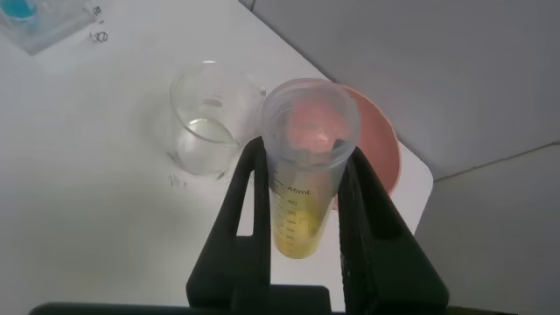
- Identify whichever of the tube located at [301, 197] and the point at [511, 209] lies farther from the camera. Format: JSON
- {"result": "point at [511, 209]"}
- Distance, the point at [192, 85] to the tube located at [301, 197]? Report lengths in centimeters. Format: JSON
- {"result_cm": 21.0}
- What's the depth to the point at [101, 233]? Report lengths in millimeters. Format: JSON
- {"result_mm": 270}
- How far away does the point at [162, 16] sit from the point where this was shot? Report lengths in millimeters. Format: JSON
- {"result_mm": 377}
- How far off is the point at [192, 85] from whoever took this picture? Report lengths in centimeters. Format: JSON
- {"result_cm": 27.9}
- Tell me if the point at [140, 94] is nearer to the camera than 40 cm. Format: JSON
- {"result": true}
